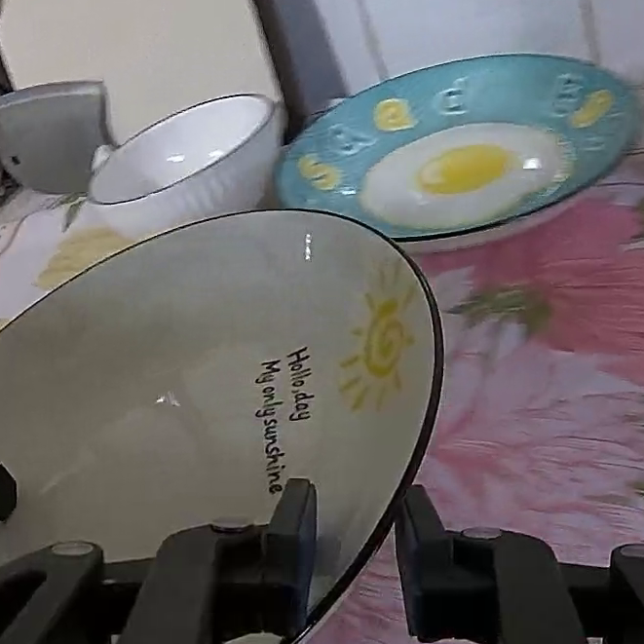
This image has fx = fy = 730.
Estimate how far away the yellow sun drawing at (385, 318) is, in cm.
17.9
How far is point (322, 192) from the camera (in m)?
0.40
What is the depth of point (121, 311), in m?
0.22
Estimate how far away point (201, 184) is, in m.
0.36
